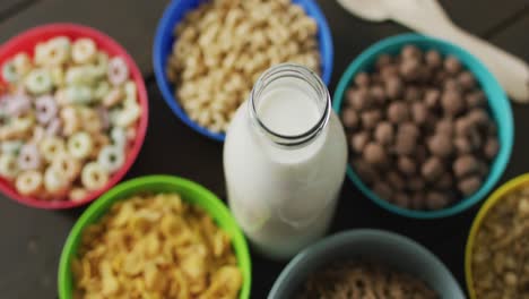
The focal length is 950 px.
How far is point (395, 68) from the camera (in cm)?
67.1
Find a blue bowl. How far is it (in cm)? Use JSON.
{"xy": [493, 102], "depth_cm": 67.2}
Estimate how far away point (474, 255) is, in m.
0.637
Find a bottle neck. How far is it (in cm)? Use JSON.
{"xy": [289, 105], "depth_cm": 53.3}
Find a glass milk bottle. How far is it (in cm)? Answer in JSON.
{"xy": [285, 161], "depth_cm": 52.5}
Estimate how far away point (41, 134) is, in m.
0.663
